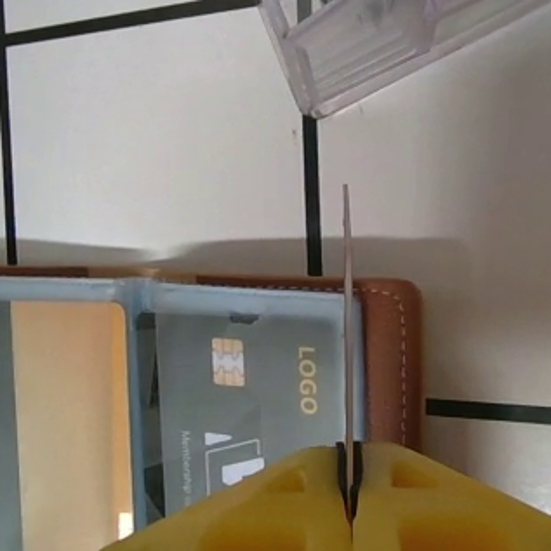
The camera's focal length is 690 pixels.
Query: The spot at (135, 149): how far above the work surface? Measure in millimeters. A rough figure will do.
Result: 0
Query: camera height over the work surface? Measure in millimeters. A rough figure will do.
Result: 154
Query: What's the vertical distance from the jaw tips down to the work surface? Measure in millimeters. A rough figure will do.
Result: 69
